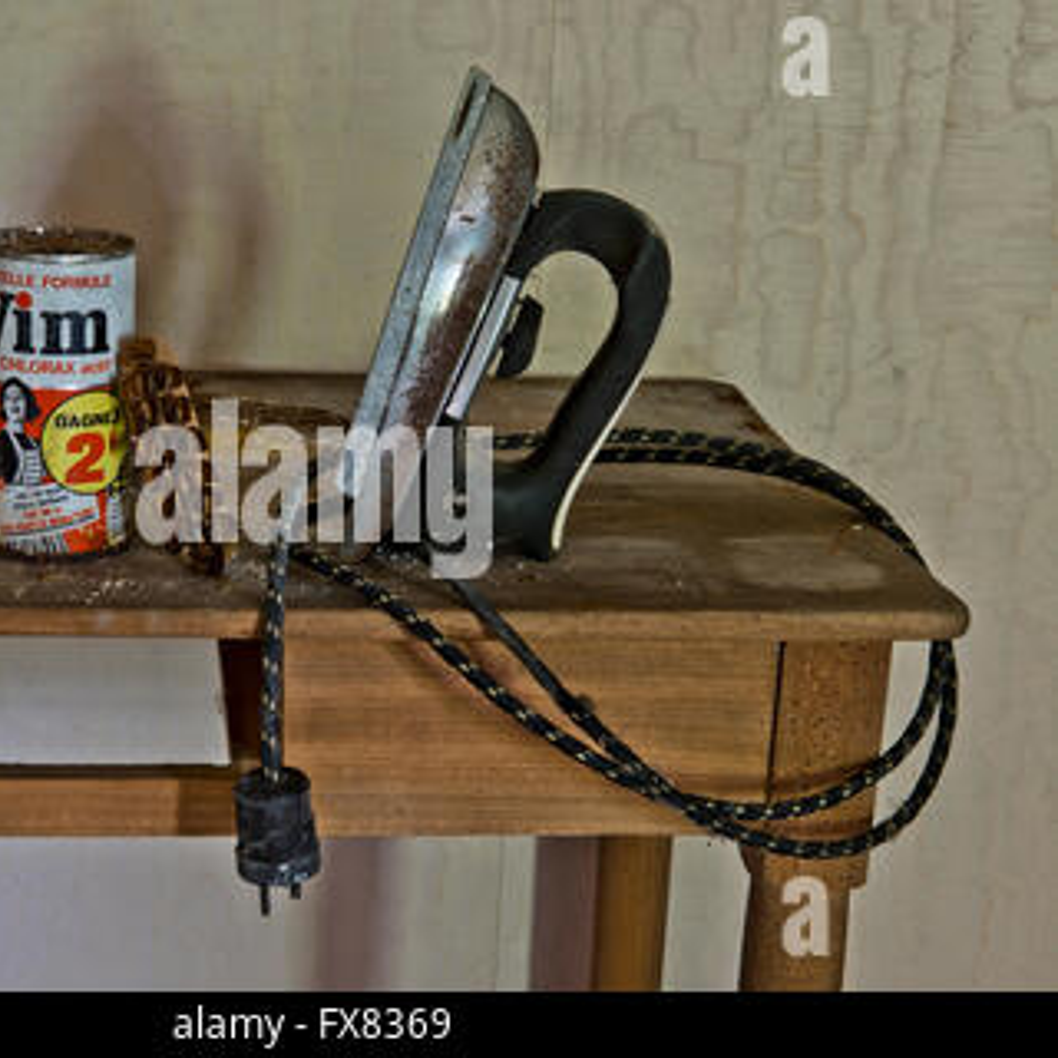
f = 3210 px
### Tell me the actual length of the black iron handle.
About 17 cm.

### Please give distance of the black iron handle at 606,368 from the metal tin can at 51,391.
About 26 cm.

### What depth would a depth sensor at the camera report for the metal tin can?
About 146 cm.

